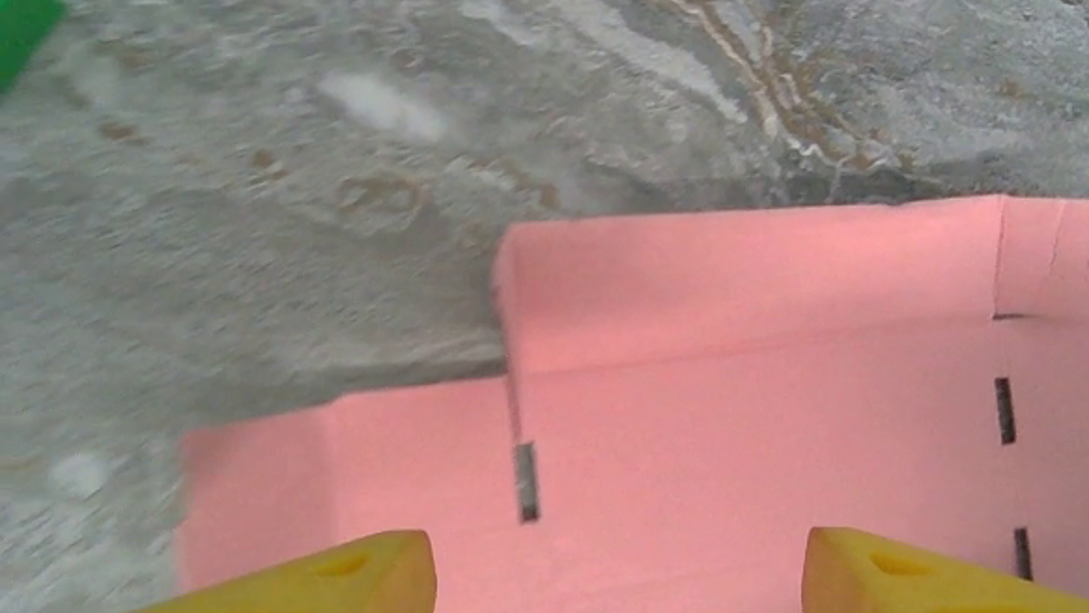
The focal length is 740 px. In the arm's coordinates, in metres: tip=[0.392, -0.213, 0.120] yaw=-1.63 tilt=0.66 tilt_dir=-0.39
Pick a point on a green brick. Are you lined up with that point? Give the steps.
Green brick: at (30, 10)
Going straight down, the gripper lands at: (523, 495)
Offset right in the image ≈ -0.119 m
Offset up in the image ≈ 0.113 m
Image right, in the arm's axes = (cos(yaw), sin(yaw)) = (cos(-1.63), sin(-1.63)) = (-0.059, -0.998)
Image up, in the arm's axes = (-sin(yaw), cos(yaw)) = (0.998, -0.059)
Move = offset right × image right + offset up × image up = -0.119 × (-0.059, -0.998) + 0.113 × (0.998, -0.059) = (0.120, 0.112) m
New position = tip + move = (0.392, -0.213) + (0.120, 0.112) = (0.512, -0.101) m
Distance to move = √(0.120² + 0.112²) = 0.164 m
Lined up (within 0.02 m)? 0.164 ≥ 0.02, so no
